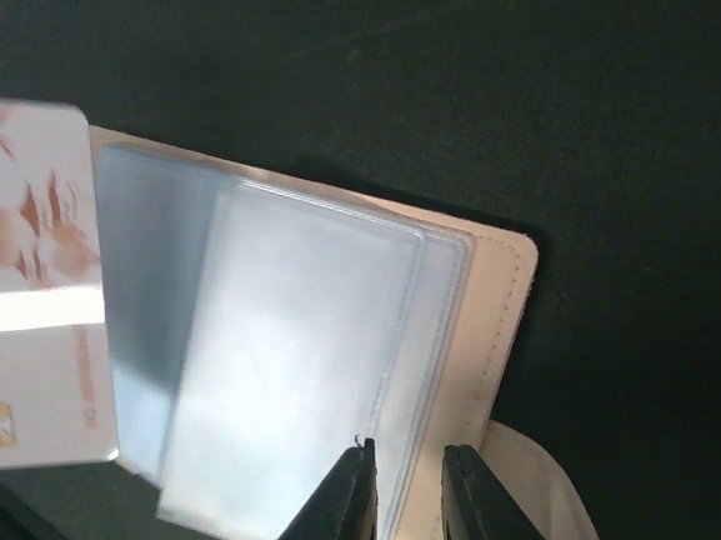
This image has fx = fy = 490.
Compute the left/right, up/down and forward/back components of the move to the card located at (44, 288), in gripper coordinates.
Left: 3.3 in, up: 1.0 in, forward: 1.1 in.

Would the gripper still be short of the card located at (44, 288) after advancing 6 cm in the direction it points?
No.

